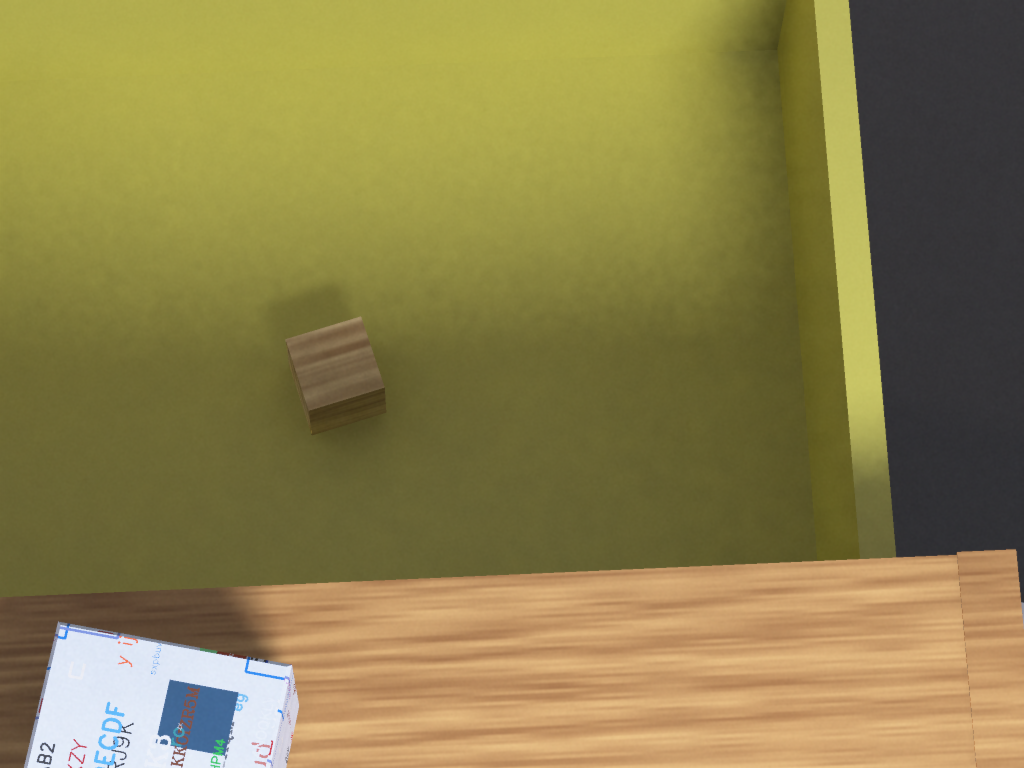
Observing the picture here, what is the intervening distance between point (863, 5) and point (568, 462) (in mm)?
601

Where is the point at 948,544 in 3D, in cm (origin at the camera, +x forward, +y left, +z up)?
(207.9, -24.1, -8.9)

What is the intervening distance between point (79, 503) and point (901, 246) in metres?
0.839

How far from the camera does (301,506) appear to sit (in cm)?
92.1

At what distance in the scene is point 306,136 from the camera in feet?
3.126

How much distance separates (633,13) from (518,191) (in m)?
0.054

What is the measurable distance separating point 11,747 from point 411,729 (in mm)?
83

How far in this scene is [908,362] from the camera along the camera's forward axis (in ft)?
6.030

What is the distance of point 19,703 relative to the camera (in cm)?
78.0

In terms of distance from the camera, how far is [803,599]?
0.789m

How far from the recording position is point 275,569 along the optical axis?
3.005ft

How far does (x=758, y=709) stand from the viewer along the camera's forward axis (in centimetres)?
78.1

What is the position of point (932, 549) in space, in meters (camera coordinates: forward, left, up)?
(2.095, -0.235, -0.092)

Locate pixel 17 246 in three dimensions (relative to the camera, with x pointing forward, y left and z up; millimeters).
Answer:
(942, 124, 34)

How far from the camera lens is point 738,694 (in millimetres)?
782

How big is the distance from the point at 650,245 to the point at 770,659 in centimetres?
18.5

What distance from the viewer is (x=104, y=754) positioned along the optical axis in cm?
74.0

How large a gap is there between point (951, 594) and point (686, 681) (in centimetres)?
5.9
